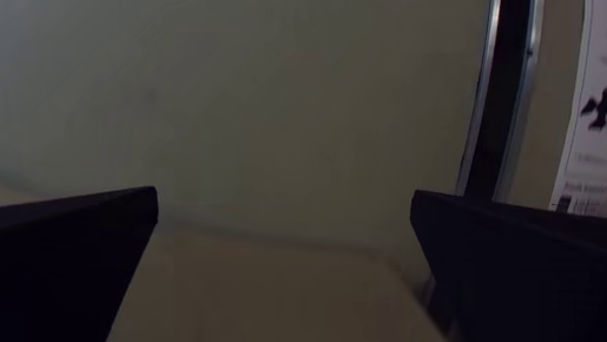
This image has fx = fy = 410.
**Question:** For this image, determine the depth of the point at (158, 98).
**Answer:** Estimated at 0.537 metres.

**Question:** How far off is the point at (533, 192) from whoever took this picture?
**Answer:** Close to 0.654 metres.

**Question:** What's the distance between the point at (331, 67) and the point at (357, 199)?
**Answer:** ~0.202 metres

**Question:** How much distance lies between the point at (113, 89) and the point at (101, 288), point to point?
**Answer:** It comes to 0.518 metres.

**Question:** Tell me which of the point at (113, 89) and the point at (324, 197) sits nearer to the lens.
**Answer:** the point at (113, 89)

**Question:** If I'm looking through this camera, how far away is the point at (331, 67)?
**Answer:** About 0.560 metres.

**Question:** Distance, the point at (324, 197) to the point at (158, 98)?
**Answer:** The distance is about 0.281 metres.

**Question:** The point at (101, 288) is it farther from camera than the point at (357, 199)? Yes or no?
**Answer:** no

